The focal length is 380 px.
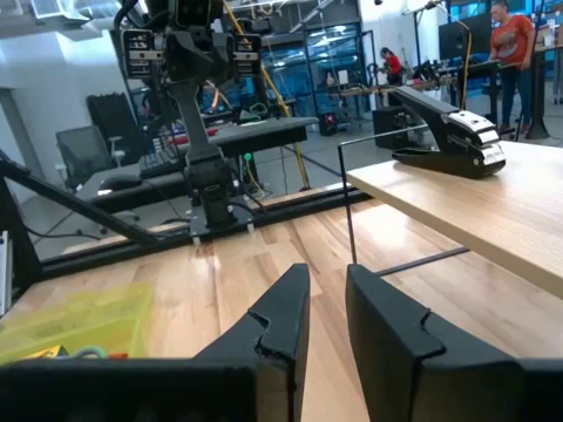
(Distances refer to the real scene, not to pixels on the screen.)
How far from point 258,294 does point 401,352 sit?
46.2 centimetres

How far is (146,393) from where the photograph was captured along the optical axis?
0.119 feet

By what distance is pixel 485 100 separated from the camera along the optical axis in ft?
13.385

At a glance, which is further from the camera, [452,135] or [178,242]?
[178,242]

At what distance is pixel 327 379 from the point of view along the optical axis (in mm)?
345

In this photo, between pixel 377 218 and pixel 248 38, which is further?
pixel 377 218

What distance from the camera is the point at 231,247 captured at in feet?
2.281

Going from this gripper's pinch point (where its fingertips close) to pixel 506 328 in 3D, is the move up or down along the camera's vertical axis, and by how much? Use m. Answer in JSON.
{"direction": "down", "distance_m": 0.094}

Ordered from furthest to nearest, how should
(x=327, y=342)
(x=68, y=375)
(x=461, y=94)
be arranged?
(x=461, y=94), (x=327, y=342), (x=68, y=375)

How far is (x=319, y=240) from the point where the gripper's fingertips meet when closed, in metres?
0.543

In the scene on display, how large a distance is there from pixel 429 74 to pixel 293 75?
1.623 meters

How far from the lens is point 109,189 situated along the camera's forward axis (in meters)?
1.119

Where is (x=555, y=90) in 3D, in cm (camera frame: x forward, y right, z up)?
(442.9, 328.2, 144.1)

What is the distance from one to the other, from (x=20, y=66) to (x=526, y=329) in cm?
561.5

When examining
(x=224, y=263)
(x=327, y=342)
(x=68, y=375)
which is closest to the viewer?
(x=68, y=375)

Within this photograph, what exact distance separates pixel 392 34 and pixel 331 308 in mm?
4902

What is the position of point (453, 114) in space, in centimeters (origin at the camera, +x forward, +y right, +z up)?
(35.6, 16.3, 9.2)

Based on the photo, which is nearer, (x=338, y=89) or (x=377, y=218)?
(x=377, y=218)

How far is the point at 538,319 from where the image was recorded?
0.360 meters

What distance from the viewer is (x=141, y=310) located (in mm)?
516

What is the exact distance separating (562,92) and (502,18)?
1.479m

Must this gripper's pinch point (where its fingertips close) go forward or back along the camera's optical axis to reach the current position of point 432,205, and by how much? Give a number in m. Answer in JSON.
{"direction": "forward", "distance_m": 0.195}

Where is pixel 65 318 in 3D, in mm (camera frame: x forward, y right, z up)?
(552, -309, -153)

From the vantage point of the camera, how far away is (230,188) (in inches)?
30.02

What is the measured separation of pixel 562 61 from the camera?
4304mm

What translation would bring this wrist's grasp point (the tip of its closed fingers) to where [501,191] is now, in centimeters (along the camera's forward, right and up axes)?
(19.3, 16.3, 3.5)

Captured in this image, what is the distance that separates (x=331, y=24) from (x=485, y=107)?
2072 millimetres
